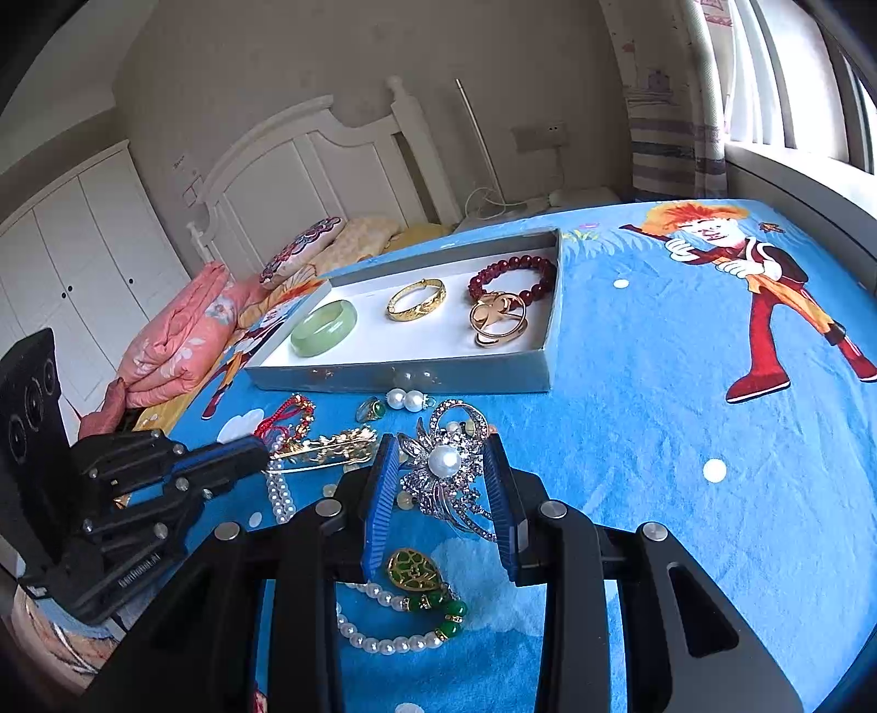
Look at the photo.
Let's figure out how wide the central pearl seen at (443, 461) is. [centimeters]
1.1 cm
